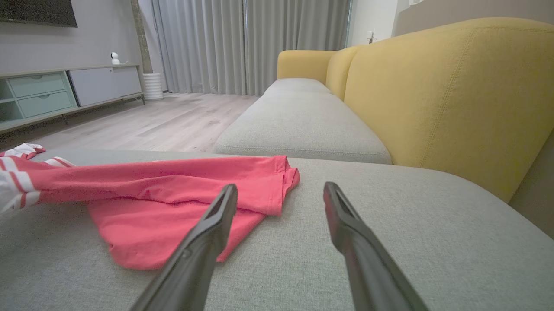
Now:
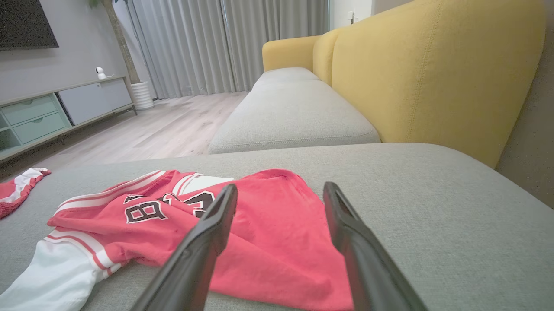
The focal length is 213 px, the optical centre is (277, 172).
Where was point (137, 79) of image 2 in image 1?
[150, 70]
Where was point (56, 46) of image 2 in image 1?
[75, 25]
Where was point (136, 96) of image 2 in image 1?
[147, 86]
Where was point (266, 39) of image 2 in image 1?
[283, 47]
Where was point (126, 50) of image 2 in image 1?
[144, 40]
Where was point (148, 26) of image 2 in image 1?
[168, 20]
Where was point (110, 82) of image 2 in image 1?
[123, 68]
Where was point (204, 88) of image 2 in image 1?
[215, 87]
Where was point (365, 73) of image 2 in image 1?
[382, 92]
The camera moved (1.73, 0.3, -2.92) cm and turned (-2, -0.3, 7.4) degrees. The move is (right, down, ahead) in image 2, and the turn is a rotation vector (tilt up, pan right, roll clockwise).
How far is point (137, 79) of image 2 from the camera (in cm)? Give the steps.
Same point in image 1: (150, 70)
Lens distortion: small
Without the rotation = (150, 70) rotated by (2, 0.3, -7.4) degrees = (137, 79)
Disparity in x = 137 - 137 = 0 px, too small to triangulate
Depth ~ 304.7 cm
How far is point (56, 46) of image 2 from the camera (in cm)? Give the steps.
Same point in image 1: (75, 25)
Lens distortion: too large to triangulate
Depth ~ 202.8 cm
